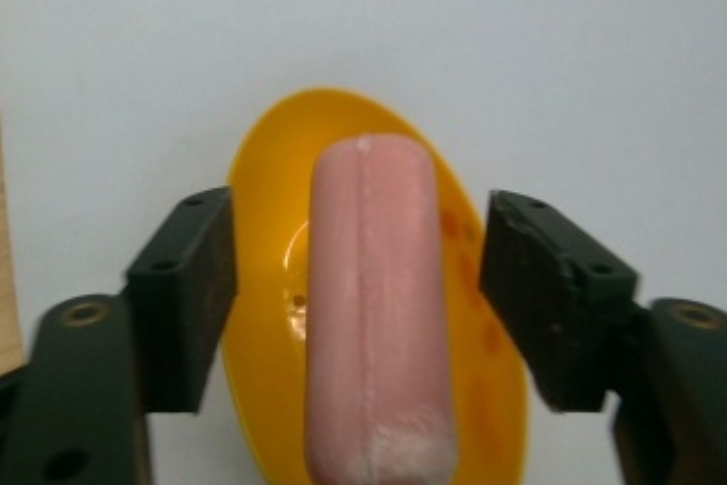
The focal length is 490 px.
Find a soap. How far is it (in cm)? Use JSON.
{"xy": [379, 418], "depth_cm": 9.0}
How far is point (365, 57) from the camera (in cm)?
22.1
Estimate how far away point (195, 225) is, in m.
0.088
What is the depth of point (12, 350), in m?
0.190
